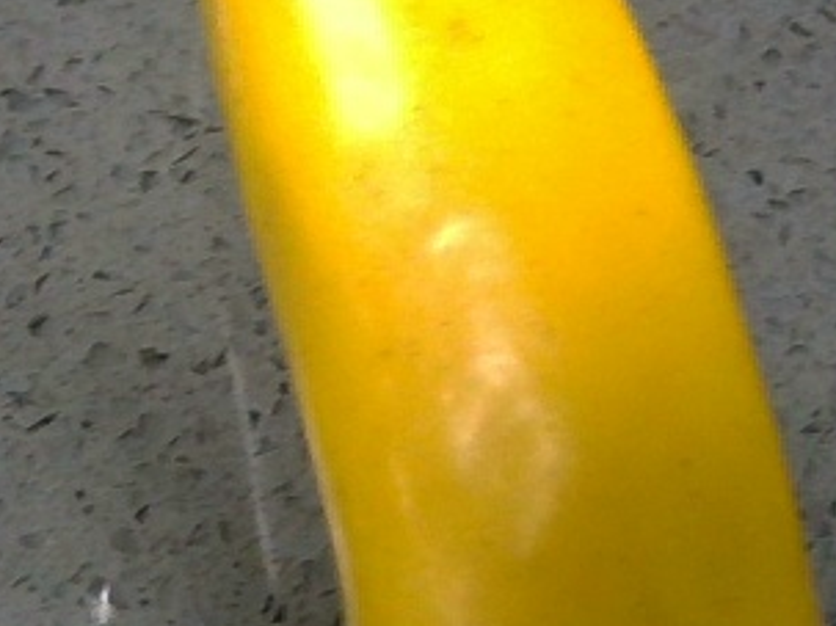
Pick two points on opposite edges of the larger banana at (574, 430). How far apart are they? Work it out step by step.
Real size: about 3.3 cm
Endpoints: (313, 455), (772, 412)
Apparent size = sqrt((772 - 313)^2 + (455 - 412)^2) = 461 px
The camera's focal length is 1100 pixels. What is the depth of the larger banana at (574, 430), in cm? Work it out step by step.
Depth = focal length * real size / apparent size = 1100 * 3.3 / 461 = 7.9 cm
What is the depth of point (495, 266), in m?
0.074
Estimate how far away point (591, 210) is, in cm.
7.6
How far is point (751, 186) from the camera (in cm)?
13.2
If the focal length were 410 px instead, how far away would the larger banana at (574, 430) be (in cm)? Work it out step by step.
Depth = focal length * real size / apparent size = 410 * 3.3 / 461 = 2.9 cm
